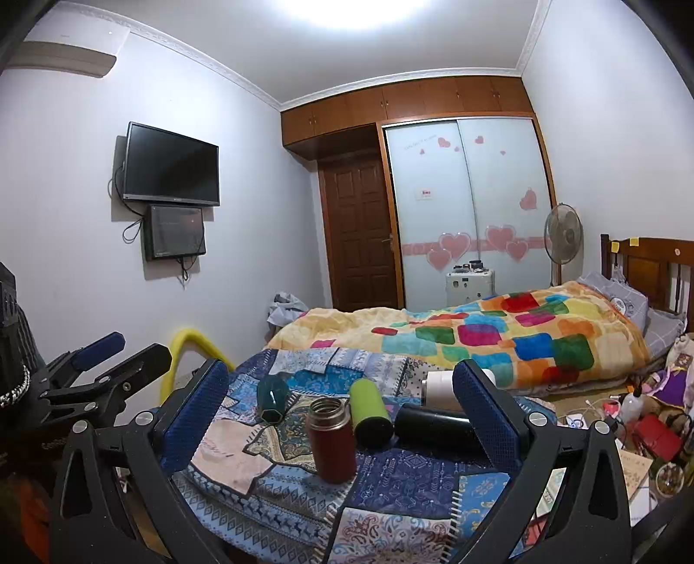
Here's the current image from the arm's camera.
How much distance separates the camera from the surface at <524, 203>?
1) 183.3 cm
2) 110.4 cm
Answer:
1)
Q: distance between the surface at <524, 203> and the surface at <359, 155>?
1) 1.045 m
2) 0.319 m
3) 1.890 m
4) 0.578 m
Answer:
3)
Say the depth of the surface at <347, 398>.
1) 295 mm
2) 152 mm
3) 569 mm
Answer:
3)
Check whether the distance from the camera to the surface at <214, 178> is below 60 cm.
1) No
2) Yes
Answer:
1)
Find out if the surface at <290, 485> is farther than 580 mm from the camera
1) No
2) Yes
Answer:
1)
